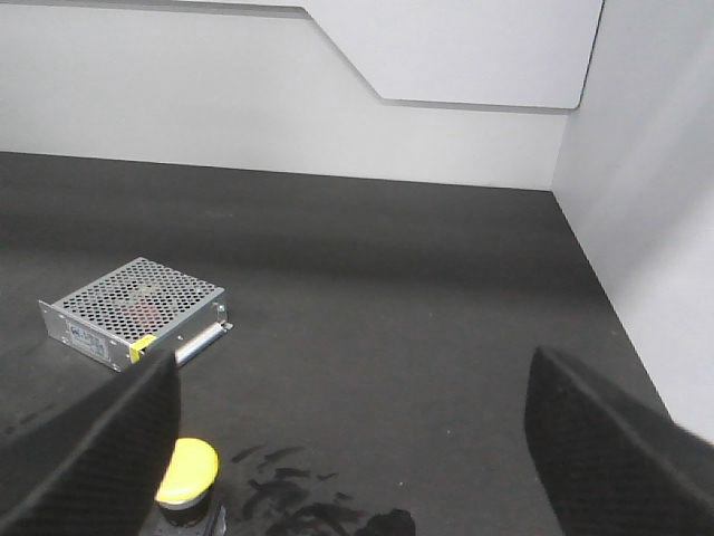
Q: Robot, is the yellow button under 5 inches from your finger tips?
A: No
